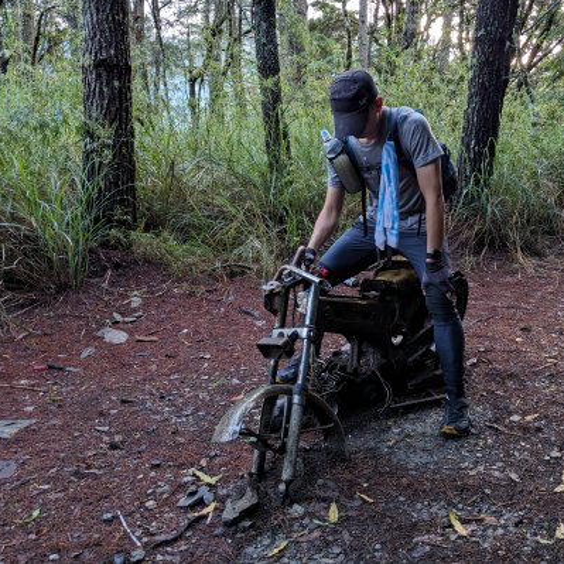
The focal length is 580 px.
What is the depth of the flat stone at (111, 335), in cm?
434.6
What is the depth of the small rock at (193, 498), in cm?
261.1
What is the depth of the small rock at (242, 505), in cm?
243.4
